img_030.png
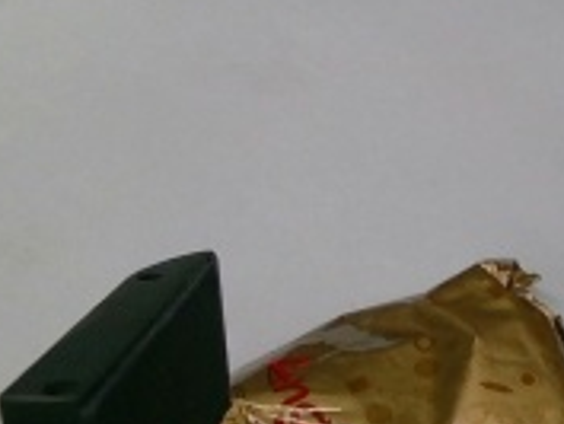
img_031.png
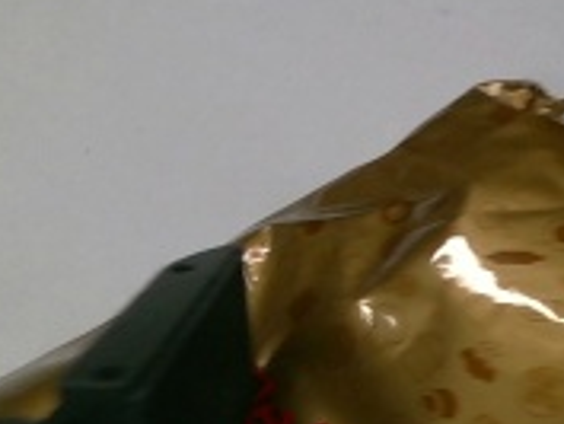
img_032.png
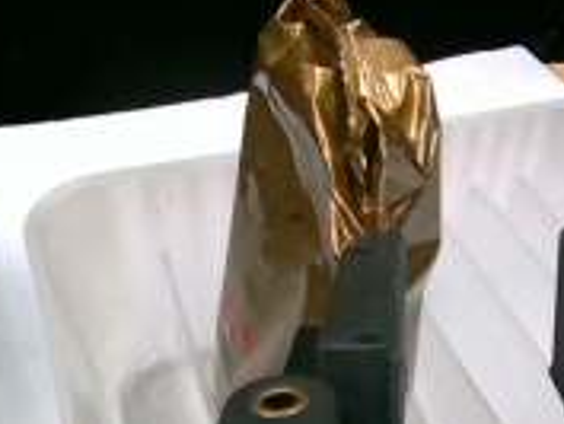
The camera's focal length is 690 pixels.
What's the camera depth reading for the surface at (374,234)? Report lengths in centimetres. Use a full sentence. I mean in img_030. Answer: Seen from the camera, the surface at (374,234) lies at a depth of 24.1 cm.
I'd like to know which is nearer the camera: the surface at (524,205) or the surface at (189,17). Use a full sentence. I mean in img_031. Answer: Looking at the surface at (524,205) and the surface at (189,17), the camera sits closer to the surface at (524,205).
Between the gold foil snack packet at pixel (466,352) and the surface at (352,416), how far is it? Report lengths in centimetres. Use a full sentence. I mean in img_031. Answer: The distance of the surface at (352,416) from the gold foil snack packet at pixel (466,352) is about 1.8 cm.
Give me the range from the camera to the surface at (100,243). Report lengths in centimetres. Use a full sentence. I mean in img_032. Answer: In camera coordinates, the surface at (100,243) has a depth of 24.9 cm.
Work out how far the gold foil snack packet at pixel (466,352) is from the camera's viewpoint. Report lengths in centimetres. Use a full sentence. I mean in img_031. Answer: From where the picture was taken, the gold foil snack packet at pixel (466,352) is about 8.8 cm away.
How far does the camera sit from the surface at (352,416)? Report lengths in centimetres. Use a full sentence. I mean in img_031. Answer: The z-distance from the camera to the surface at (352,416) is 9.2 cm.
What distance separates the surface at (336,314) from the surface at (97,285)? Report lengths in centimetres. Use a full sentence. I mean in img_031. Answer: Going straight from the surface at (336,314) to the surface at (97,285) covers 8.5 cm.
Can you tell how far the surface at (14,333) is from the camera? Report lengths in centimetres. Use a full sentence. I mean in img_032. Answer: The camera depth at the surface at (14,333) is 31.1 cm.
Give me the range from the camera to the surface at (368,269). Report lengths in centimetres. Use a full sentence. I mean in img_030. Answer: Measured from the camera, the surface at (368,269) is 23.2 cm away.
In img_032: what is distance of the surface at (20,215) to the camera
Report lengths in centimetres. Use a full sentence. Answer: The camera is separated from the surface at (20,215) by 36.4 cm.
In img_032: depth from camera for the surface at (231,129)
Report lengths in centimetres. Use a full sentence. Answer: In camera coordinates, the surface at (231,129) has a depth of 42.2 cm.
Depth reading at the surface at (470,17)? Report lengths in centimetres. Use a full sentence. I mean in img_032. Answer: The z-distance from the camera to the surface at (470,17) is 138.6 cm.
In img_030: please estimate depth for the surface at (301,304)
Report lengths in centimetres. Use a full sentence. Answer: The image puts the surface at (301,304) at a depth of 22.5 cm.
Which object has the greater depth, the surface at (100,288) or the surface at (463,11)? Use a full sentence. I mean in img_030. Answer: Between the surface at (100,288) and the surface at (463,11), the object deeper in the scene is the surface at (463,11).
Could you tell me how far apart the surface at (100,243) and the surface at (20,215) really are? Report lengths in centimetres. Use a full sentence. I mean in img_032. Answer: The straight-line distance between the surface at (100,243) and the surface at (20,215) is 13.1 cm.
